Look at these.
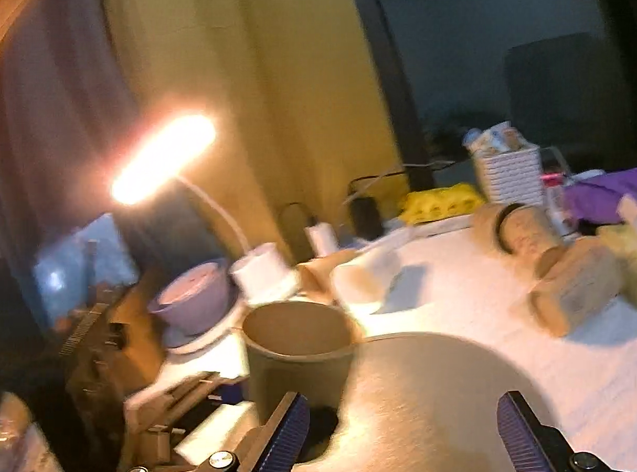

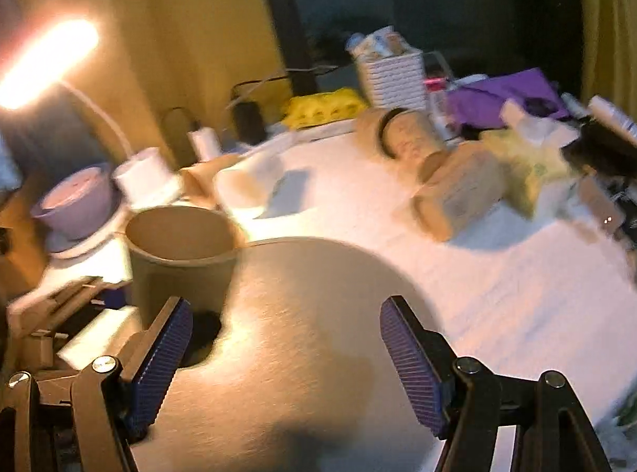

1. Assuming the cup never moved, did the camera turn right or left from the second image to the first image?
left
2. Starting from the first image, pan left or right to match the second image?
right
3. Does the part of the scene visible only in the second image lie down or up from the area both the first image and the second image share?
down
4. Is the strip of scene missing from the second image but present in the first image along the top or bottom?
top
